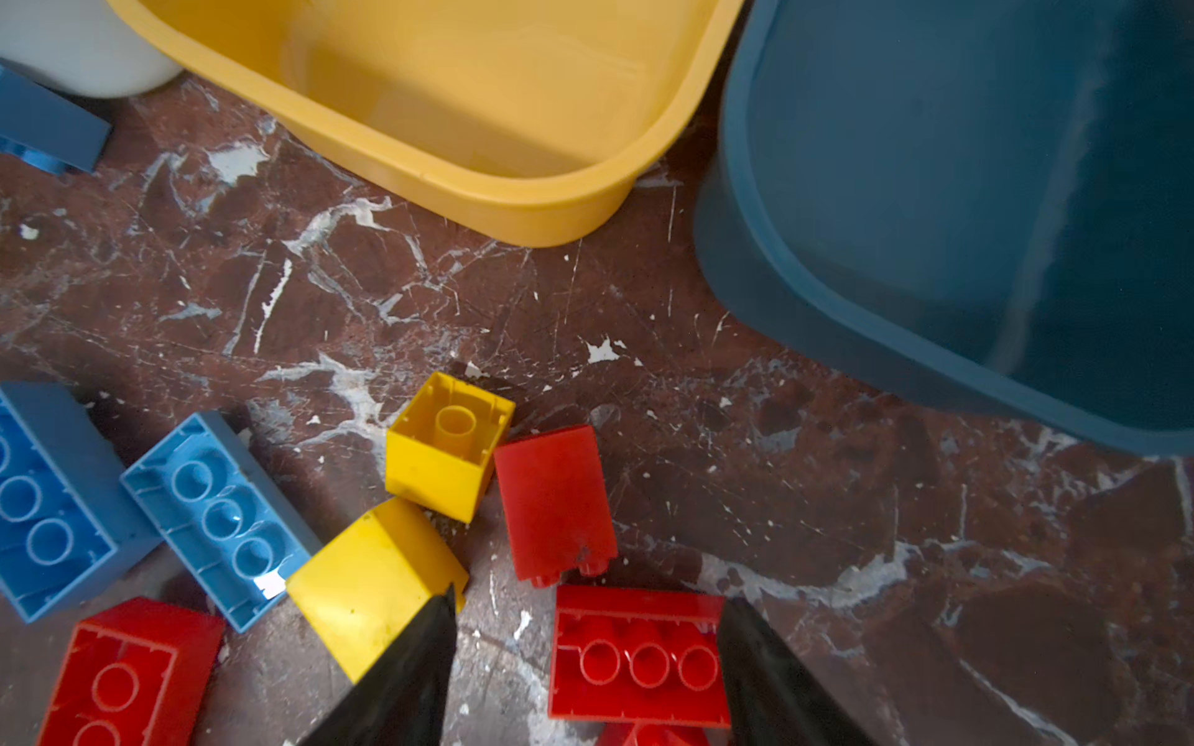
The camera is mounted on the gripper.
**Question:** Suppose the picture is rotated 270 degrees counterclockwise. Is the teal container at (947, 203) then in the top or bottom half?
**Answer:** Bottom.

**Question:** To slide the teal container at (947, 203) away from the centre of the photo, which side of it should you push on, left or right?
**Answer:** Left.

